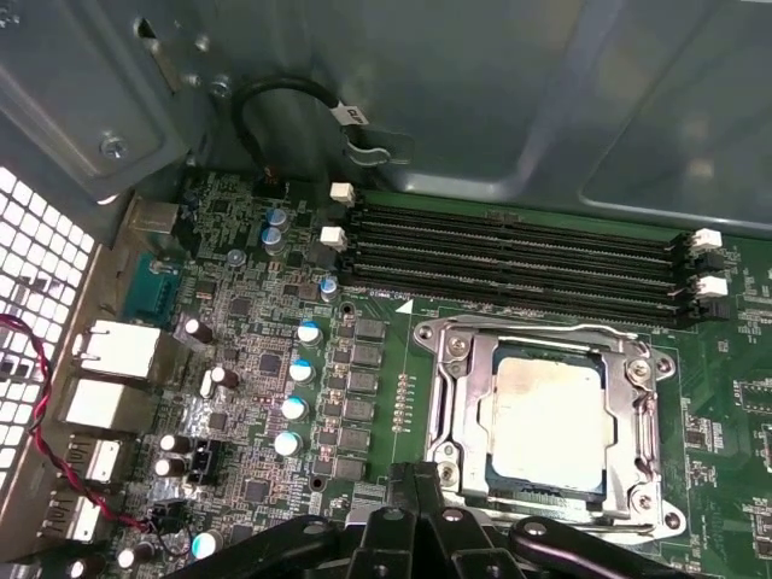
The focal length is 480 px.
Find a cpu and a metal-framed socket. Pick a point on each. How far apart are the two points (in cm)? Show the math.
Cpu: at (543, 416), depth ≈ 17.3 cm
Metal-framed socket: at (452, 386), depth ≈ 17.9 cm
Gap in the image plane ≈ 3.4 cm
Depth gap = 17.9 - 17.3 = 0.6 cm
Distance = √(gap in the image plane² + depth gap²) = √(3.4² + 0.6²) = 3.5 cm
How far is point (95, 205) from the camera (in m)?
0.16
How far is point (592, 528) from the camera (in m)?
0.16
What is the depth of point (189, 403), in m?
0.18
